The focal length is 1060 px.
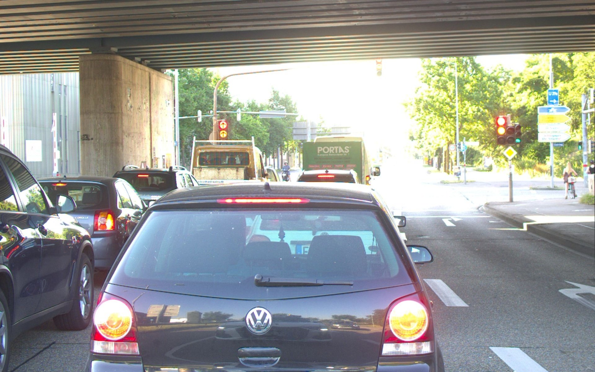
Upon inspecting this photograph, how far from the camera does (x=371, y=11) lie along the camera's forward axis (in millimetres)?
24478

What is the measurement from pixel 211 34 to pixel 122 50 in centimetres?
278

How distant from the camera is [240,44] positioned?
3113cm

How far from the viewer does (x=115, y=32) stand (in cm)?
2795

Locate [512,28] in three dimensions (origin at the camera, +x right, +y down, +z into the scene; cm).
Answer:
(576, -406, 2822)

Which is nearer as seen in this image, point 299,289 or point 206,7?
point 299,289

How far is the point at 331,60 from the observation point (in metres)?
36.5

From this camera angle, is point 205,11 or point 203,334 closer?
point 203,334

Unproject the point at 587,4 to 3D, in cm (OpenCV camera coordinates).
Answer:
(662, -401, 2404)

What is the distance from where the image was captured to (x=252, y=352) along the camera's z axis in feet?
14.2

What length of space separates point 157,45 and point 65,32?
3.81m

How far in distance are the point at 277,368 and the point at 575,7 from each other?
2148cm

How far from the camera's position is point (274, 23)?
86.3 feet

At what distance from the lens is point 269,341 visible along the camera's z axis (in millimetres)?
4325

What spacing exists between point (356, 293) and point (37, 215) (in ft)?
15.3

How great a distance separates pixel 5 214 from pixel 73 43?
24.5 metres

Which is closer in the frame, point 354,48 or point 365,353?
point 365,353

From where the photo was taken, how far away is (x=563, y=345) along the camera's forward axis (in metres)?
9.53

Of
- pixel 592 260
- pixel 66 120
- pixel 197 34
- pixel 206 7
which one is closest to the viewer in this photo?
pixel 592 260

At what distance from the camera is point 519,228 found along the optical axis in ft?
91.6

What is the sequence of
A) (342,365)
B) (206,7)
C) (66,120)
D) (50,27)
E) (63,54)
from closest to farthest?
(342,365)
(206,7)
(50,27)
(63,54)
(66,120)

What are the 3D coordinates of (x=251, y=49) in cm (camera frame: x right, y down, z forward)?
(-136, -409, 3294)

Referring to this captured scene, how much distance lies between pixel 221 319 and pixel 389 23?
2286cm
